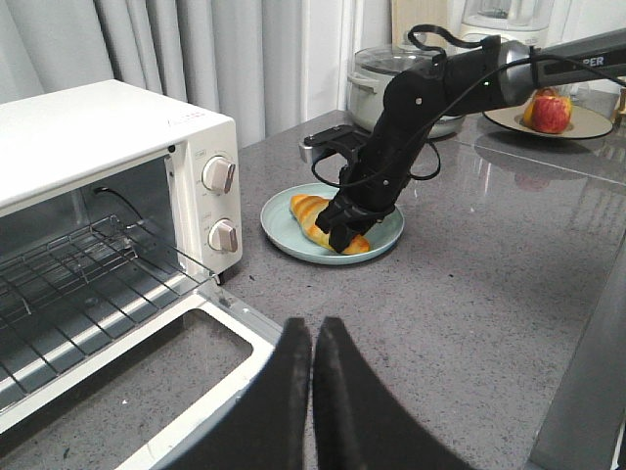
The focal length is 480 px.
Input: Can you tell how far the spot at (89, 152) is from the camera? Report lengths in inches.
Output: Around 15.4 in
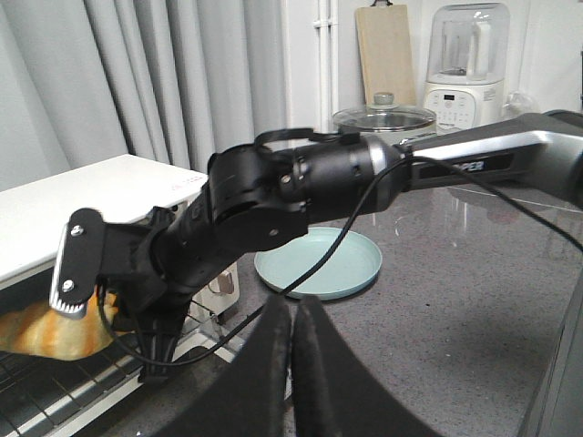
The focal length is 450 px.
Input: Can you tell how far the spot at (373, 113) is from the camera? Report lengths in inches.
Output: Around 41.0 in
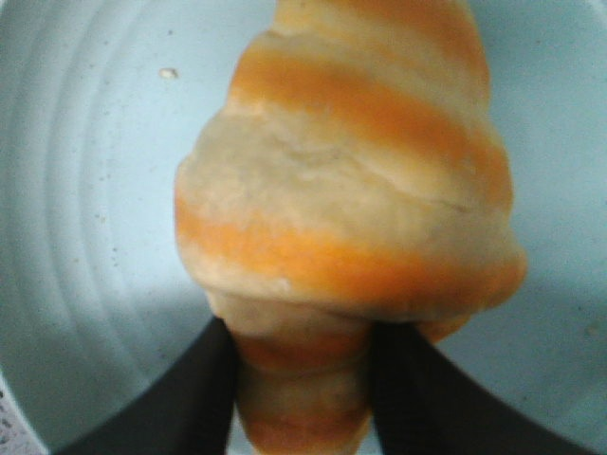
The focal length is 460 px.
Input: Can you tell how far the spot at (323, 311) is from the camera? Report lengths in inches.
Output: Around 3.7 in
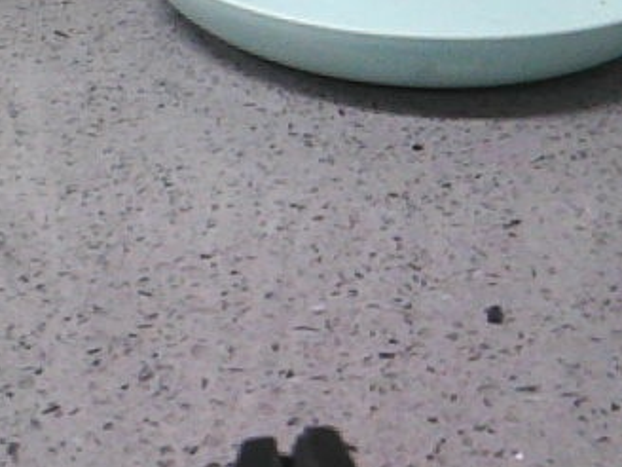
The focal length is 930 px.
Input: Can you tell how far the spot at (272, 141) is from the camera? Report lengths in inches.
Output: Around 10.1 in
